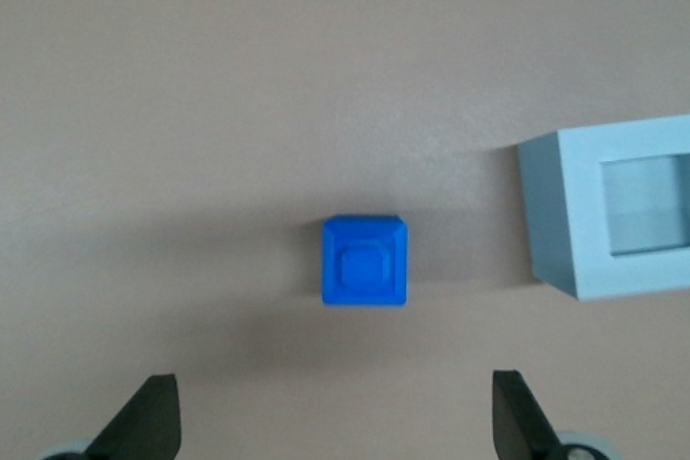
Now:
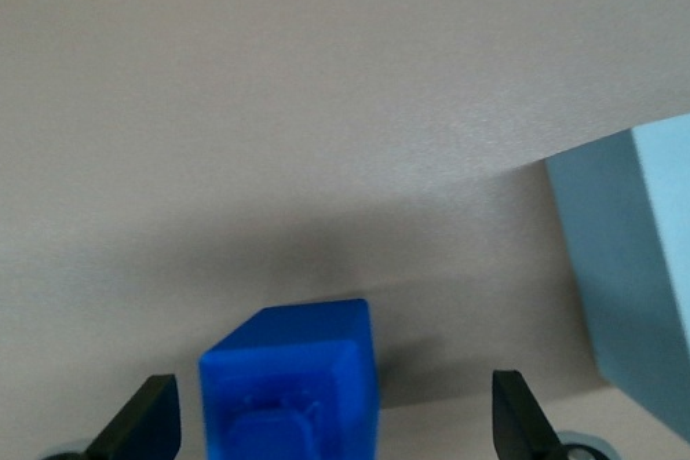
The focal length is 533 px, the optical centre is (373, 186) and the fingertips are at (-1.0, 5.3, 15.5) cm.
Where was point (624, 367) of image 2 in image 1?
[544, 263]
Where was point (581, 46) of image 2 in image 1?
[547, 78]
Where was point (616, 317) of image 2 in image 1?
[542, 238]
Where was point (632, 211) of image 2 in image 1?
[554, 174]
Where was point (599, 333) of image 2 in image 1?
[534, 248]
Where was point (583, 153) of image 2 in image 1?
[536, 142]
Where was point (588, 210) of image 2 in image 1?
[535, 173]
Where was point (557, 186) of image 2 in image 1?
[521, 160]
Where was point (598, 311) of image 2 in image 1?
[535, 234]
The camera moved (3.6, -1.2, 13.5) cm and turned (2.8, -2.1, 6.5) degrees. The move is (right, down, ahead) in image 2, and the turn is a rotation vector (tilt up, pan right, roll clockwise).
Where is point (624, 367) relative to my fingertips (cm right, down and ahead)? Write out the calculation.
Same point in image 1: (544, 263)
Lens distortion: small
Corrected for the turn = (544, 263) rotated by (-2.8, 2.1, -6.5) degrees = (576, 269)
Disparity in y = 269 - 367 = -98 px
Pixels from centre = 269 - 186 = 83 px
Depth = (focal length * move down - pixels from centre * move ahead) / disparity = (533 * (-1.2) - 83 * 13.5) / (-98) = (-639.6 - 1120.5) / (-98) = -1760.1 / (-98) = 18.0 cm
Right of the camera ≈ 8.6 cm
Down from the camera ≈ 6.2 cm
Offset = (right, down, depth) - fingertips = (8.6, 6.2, 18.0) - (-1.0, 5.3, 15.5) = (9.6, 0.9, 2.5) cm
If I closed now, would that point be between the fingertips? no
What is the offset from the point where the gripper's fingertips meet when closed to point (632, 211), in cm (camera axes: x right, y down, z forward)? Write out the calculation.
Same point in image 1: (554, 174)
Lens distortion: small
Corrected for the turn = (554, 174) rotated by (-2.8, 2.1, -6.5) degrees = (575, 178)
Disparity in x = 575 - 632 = -57 px
Pixels from centre = 575 - 373 = 202 px
Depth = (focal length * move right - pixels from centre * move ahead) / disparity = (533 * 3.6 - 202 * 13.5) / (-57) = (1918.8 - 2727) / (-57) = -808.2 / (-57) = 14.2 cm
Right of the camera = (x - centre x) * depth / focal length = (632 - 373) * 14.2 / 533 = 6.9 cm
Down from the camera = (y - centre y) * depth / focal length = (211 - 186) * 14.2 / 533 = 0.7 cm
Offset = (right, down, depth) - fingertips = (6.9, 0.7, 14.2) - (-1.0, 5.3, 15.5) = (7.9, -4.6, -1.3) cm
If I closed now, would that point be between the fingertips? no
